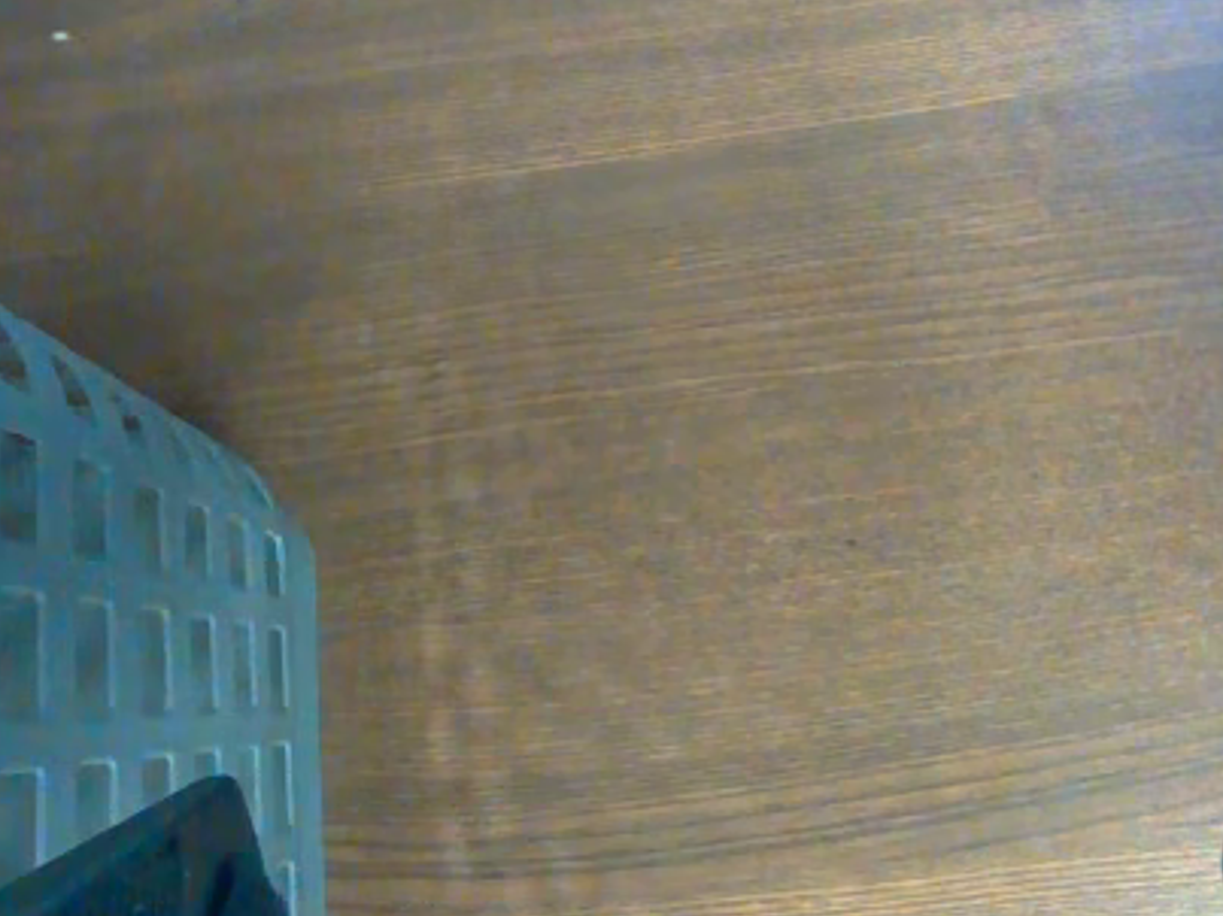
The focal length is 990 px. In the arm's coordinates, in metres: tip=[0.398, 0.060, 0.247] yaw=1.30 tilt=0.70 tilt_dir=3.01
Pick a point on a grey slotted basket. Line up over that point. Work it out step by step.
Grey slotted basket: pixel (50, 562)
Where the gripper would land: (833, 748)
Gap right in the image ≈ -0.168 m
Gap up in the image ≈ 0.043 m
Image right, in the arm's axes = (cos(yaw), sin(yaw)) = (cos(1.30), sin(1.30)) = (0.267, 0.964)
Image up, in the arm's axes = (-sin(yaw), cos(yaw)) = (-0.964, 0.267)
Move = gap right * image right + gap up * image up = -0.168 * (0.267, 0.964) + 0.043 * (-0.964, 0.267) = (-0.086, -0.150) m
New position = tip + move = (0.398, 0.060) + (-0.086, -0.150) = (0.312, -0.090) m
Length of the move = sqrt((-0.086)^2 + (-0.150)^2) = 0.173 m
Lined up already (within 0.02 m)? 0.173 >= 0.02, so no
